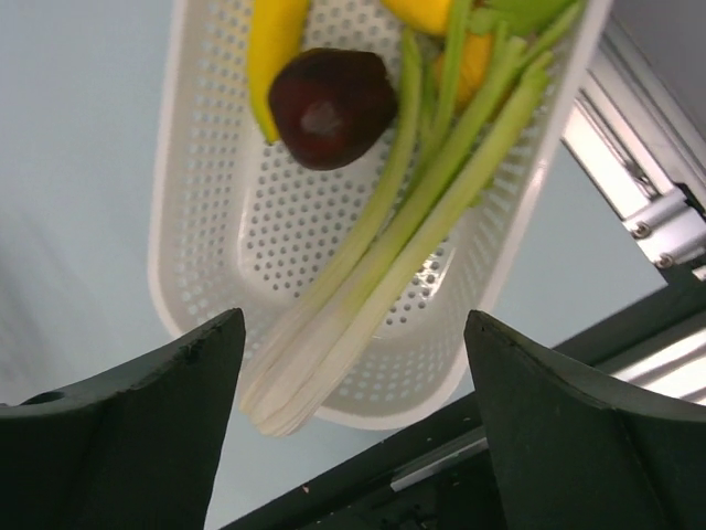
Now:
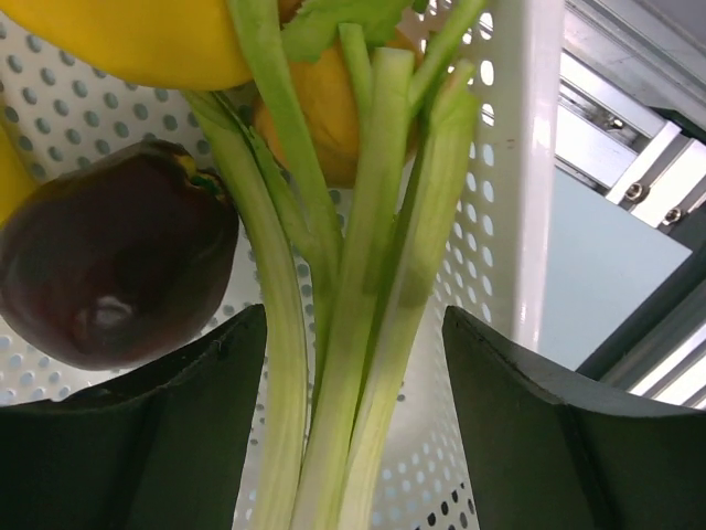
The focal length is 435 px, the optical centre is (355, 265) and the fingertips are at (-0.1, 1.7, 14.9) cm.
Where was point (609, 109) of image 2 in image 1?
[641, 167]
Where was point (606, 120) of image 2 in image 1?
[636, 174]
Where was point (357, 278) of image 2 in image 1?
[449, 149]
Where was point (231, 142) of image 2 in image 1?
[413, 64]
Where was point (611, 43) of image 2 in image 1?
[660, 133]
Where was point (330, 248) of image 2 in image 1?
[437, 143]
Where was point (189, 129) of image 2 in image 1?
[393, 50]
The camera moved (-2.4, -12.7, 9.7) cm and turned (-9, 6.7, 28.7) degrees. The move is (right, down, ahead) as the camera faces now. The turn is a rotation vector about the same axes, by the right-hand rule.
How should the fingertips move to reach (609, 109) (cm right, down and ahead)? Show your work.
Same point in image 1: (641, 167)
Lens distortion: small
With the camera's turn undone = (641, 167) rotated by (9, -6.7, -28.7) degrees = (495, -15)
Disparity in y = -15 − 109 = -124 px
Pixels from centre = -15 − 265 = -280 px
Depth = (focal length × move down − pixels from centre × move ahead) ÷ disparity = (435 × (-12.7) − (-280) × 9.7) ÷ (-124) = (-5524.5 − (-2716)) ÷ (-124) = -2808.5 ÷ (-124) = 22.6 cm
Right of the camera ≈ 13.5 cm
Down from the camera ≈ -8.2 cm
From the fingertips = (right, down, depth) − fingertips = (13.5, -8.2, 22.6) − (-0.1, 1.7, 14.9) = (13.6, -9.9, 7.7) cm
Would the fingertips close on that exact spot? no
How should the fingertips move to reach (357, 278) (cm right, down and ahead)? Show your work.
Same point in image 1: (449, 149)
Lens distortion: small
With the camera's turn undone = (449, 149) rotated by (9, -6.7, -28.7) degrees = (315, 56)
Disparity in y = 56 − 278 = -222 px
Pixels from centre = 56 − 265 = -209 px
Depth = (focal length × move down − pixels from centre × move ahead) ÷ disparity = (435 × (-12.7) − (-209) × 9.7) ÷ (-222) = (-5524.5 − (-2027.3)) ÷ (-222) = -3497.2 ÷ (-222) = 15.8 cm
Right of the camera = (x − centre x) × depth ÷ focal length = (357 − 355) × 15.8 ÷ 435 = 0.1 cm
Down from the camera = (y − centre y) × depth ÷ focal length = (278 − 265) × 15.8 ÷ 435 = 0.5 cm
From the fingertips = (right, down, depth) − fingertips = (0.1, 0.5, 15.8) − (-0.1, 1.7, 14.9) = (0.2, -1.2, 0.9) cm
Would the fingertips close on that exact spot? maybe
